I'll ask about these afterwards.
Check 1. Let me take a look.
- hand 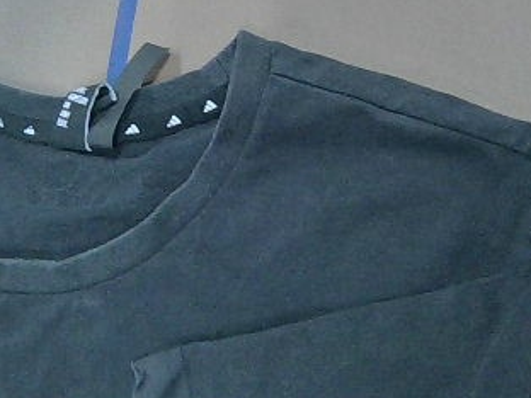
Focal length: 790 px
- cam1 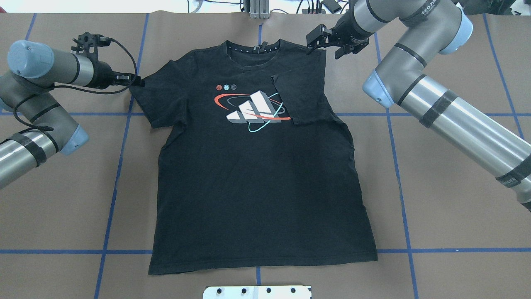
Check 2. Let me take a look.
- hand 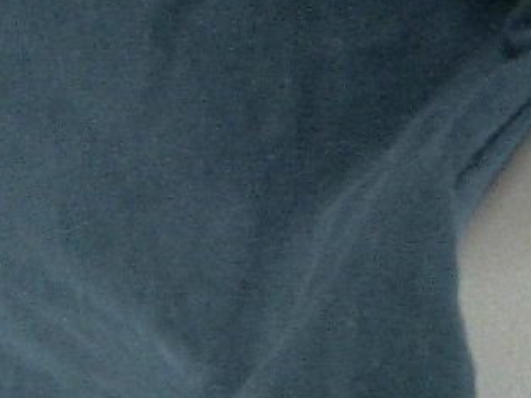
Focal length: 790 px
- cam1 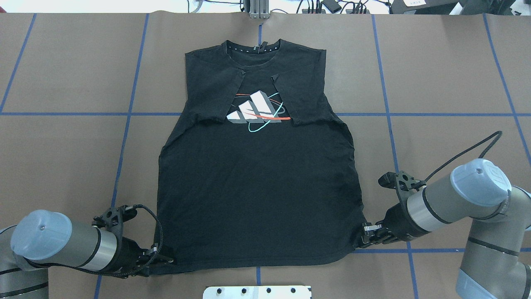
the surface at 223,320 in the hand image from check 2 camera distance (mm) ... 213
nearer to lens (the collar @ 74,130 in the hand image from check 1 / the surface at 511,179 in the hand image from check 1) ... surface at 511,179 in the hand image from check 1
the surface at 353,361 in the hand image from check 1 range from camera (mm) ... 304
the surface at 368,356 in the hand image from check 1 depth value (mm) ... 303
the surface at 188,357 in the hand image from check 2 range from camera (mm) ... 220
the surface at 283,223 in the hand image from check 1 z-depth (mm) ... 326
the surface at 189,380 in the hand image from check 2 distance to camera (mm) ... 222
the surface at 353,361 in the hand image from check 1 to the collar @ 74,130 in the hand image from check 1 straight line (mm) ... 166
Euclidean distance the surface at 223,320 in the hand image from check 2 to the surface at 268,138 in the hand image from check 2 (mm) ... 53
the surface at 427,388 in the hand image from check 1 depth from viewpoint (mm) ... 293
